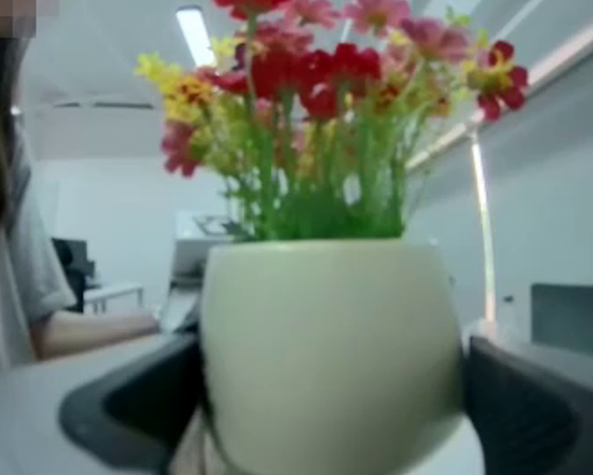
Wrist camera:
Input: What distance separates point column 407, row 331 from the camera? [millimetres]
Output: 76
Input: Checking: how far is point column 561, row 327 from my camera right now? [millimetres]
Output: 545
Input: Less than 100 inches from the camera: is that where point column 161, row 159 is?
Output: no
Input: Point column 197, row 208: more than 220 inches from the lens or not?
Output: no
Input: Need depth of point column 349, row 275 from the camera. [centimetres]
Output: 7.4
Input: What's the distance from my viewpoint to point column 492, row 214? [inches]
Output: 46.6
